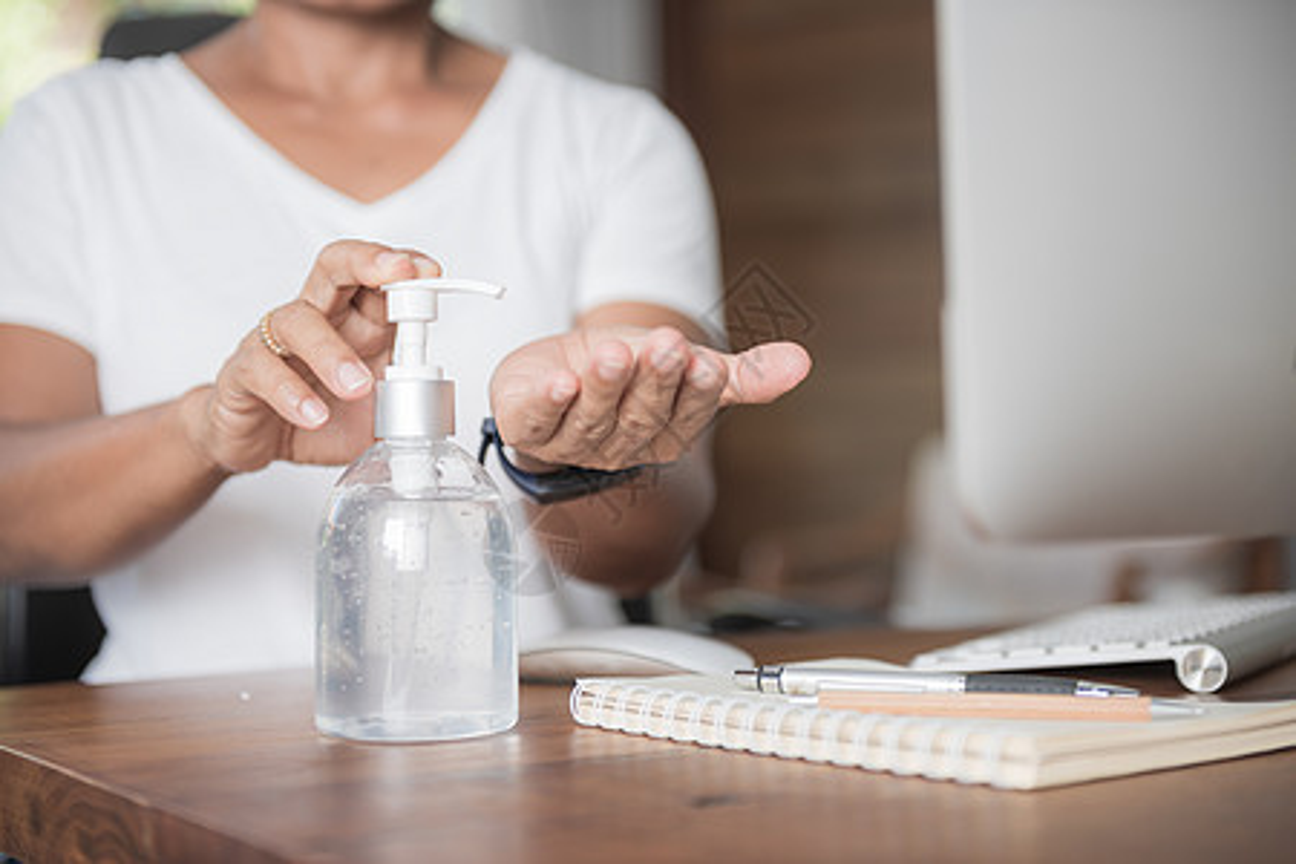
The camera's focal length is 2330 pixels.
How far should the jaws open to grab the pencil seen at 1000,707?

around 0.8cm

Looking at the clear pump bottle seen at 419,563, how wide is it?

around 6.8cm

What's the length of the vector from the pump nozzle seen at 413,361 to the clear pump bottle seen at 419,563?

around 7.3cm

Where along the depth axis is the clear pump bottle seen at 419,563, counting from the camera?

around 82.7cm

